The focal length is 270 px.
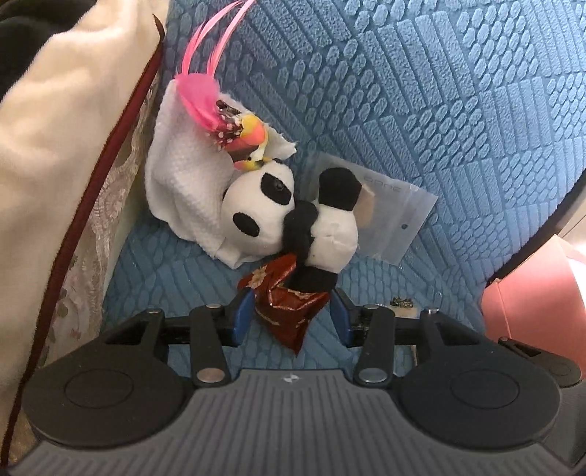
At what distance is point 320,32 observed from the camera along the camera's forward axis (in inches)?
5.07

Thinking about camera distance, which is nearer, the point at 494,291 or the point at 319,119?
the point at 319,119

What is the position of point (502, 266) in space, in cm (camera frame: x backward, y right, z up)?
(-23.7, 22.9, -3.9)

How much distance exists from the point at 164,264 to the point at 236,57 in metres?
0.151

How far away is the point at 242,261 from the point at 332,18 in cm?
17.8

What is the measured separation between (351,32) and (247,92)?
7.7 cm

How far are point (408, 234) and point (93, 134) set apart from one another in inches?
9.80

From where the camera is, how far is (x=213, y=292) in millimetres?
188

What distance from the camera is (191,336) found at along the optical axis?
0.077 meters

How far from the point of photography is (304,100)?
0.548 ft

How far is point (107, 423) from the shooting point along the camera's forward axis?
0.120 feet

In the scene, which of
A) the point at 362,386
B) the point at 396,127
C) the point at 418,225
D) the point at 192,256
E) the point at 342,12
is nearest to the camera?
the point at 362,386

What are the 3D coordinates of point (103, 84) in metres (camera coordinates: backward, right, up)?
(-0.094, -0.092, 0.070)

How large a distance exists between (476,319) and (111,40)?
1.211 ft

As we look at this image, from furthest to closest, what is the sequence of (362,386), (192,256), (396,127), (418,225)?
(418,225)
(192,256)
(396,127)
(362,386)

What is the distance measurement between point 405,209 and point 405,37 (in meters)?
0.143

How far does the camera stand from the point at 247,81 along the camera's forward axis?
15.6cm

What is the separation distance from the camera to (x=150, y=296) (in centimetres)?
16.9

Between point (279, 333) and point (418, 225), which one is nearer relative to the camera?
point (279, 333)

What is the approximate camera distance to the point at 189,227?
19.5cm

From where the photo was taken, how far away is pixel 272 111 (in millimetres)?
174

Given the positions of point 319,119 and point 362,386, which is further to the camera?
point 319,119

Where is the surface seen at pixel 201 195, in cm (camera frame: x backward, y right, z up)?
(-17.9, -6.3, 2.4)
